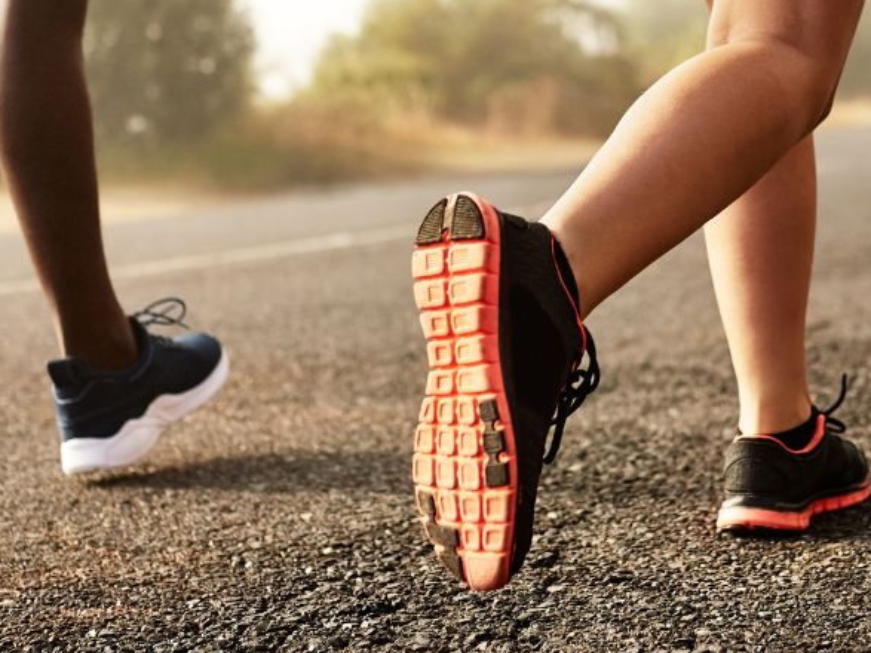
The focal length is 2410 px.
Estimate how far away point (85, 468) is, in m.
2.33
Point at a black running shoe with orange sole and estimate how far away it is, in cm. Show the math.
Pixel: (490, 379)
Edges: (484, 588), (493, 207)
Size in the image = sqrt((493 - 484)**2 + (588 - 207)**2) = 381 px
Real size ~ 26.5 cm
Depth = focal length * real size / size in the image = 2410 * 26.5 / 381 = 167.6 cm
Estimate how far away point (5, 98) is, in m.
2.30
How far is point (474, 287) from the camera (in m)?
1.67
